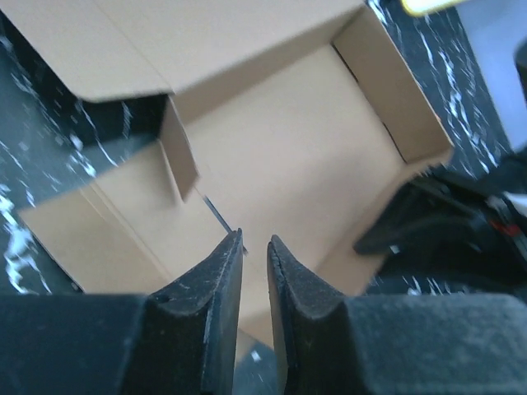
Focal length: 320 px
end effector lateral offset to the box at pixel <306, 115>:
0.05 m to the right
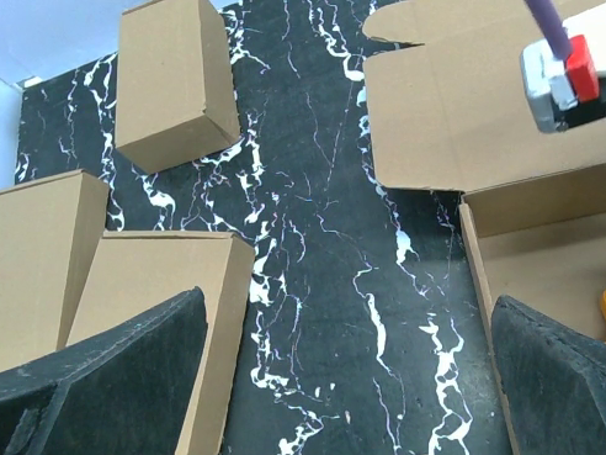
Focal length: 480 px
end effector lateral offset to the paper box at pixel <33, 232>:
0.29 m to the left
